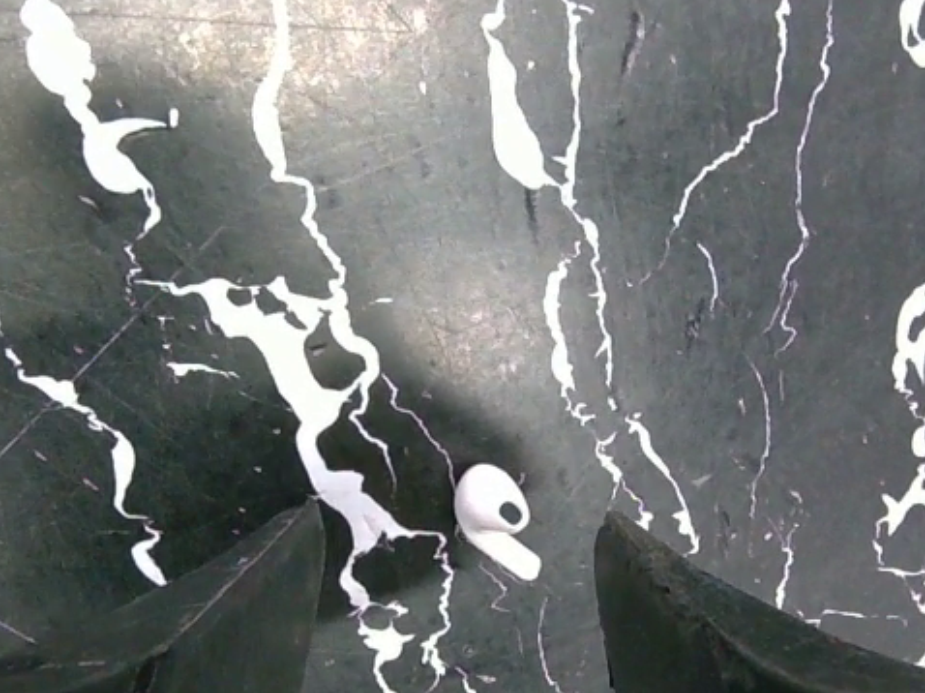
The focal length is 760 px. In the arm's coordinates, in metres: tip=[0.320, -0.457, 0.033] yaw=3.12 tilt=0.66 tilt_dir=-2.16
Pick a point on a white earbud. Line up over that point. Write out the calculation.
White earbud: pixel (490, 506)
Where the gripper would land: (434, 499)
Error right in the picture: about 0.012 m
Error up in the picture: about -0.002 m
Picture right, in the arm's axes = (cos(yaw), sin(yaw)) = (cos(3.12), sin(3.12)) = (-1.000, 0.022)
Picture up, in the arm's axes = (-sin(yaw), cos(yaw)) = (-0.022, -1.000)
Move = error right * picture right + error up * picture up = 0.012 * (-1.000, 0.022) + (-0.002) * (-0.022, -1.000) = (-0.012, 0.002) m
Goal = tip + move = (0.320, -0.457) + (-0.012, 0.002) = (0.308, -0.455) m
Length of the move = sqrt((-0.012)^2 + 0.002^2) = 0.012 m
Lined up before the move (within 0.02 m)? 0.012 < 0.02, so yes
